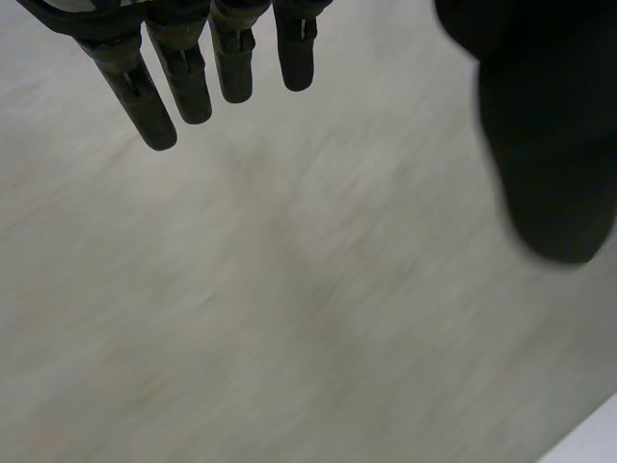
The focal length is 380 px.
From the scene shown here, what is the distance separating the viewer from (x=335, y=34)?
83.7cm

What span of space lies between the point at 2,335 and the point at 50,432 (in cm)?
14.7

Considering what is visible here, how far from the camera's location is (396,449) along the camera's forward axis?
60.3cm

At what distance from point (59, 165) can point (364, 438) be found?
2.134 ft

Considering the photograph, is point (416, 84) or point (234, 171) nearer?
point (234, 171)

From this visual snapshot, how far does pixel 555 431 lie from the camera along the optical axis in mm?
686

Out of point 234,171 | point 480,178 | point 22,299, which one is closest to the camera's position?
point 22,299

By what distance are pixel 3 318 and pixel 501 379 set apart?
2.647 ft

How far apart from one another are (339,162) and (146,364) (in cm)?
48.2

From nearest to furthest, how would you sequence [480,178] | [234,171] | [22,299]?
[22,299] < [234,171] < [480,178]

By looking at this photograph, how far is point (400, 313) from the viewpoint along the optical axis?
0.675m

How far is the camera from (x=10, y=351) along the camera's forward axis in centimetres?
50.7

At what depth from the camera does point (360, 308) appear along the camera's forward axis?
659 millimetres

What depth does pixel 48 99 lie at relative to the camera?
62.5 centimetres

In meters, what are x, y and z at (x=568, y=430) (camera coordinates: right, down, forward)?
(0.478, 0.362, 0.694)

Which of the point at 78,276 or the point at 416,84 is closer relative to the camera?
the point at 78,276

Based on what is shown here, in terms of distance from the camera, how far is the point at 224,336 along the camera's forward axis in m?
0.586

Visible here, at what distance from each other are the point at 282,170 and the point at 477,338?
478 millimetres

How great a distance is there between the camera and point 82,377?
0.520 metres

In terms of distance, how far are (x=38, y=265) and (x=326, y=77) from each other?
62.2 centimetres

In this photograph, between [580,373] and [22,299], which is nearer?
[22,299]

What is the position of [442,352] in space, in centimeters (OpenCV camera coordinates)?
(23.7, 21.1, 67.4)

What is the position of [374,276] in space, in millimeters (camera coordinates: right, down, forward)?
(117, 75, 684)
